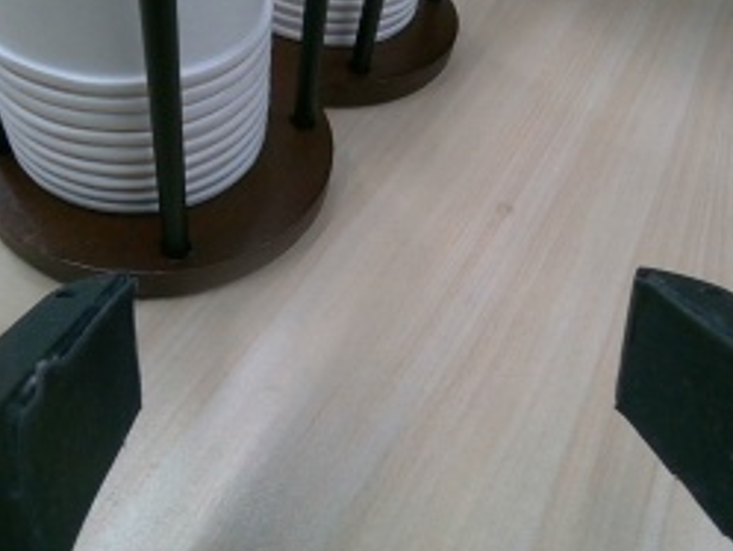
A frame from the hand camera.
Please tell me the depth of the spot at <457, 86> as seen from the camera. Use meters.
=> Somewhere near 0.251 m.
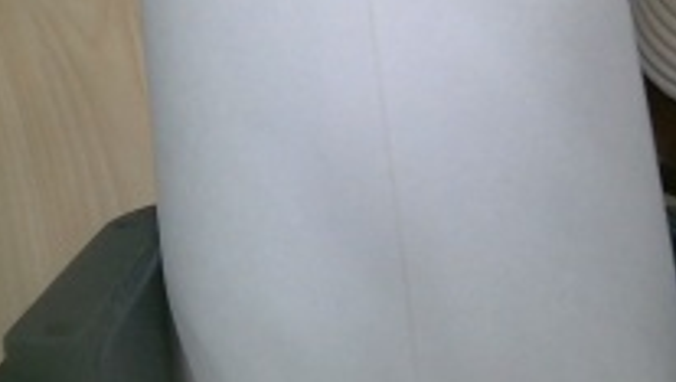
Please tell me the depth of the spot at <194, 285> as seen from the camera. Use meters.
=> Somewhere near 0.064 m.
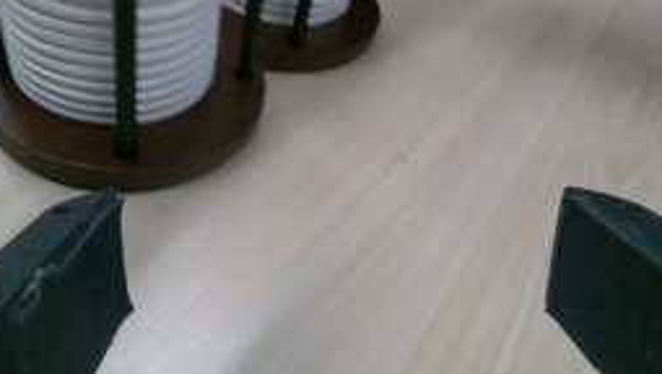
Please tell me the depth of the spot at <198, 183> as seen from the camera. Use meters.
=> Somewhere near 0.198 m.
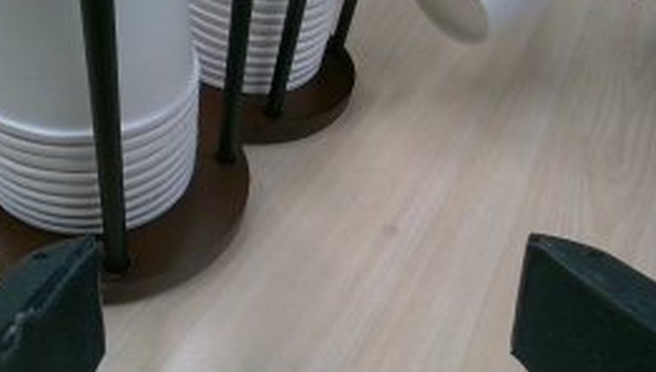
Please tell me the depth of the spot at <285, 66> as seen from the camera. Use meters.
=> Somewhere near 0.222 m.
